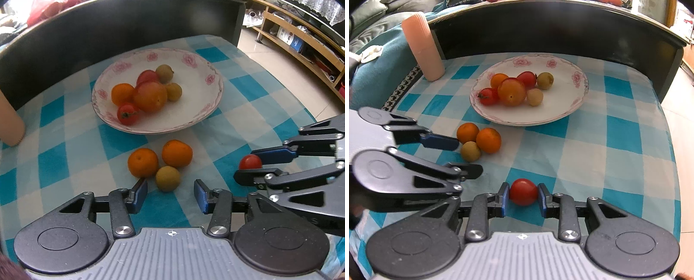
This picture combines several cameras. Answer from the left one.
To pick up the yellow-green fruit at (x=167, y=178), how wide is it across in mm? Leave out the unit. 25
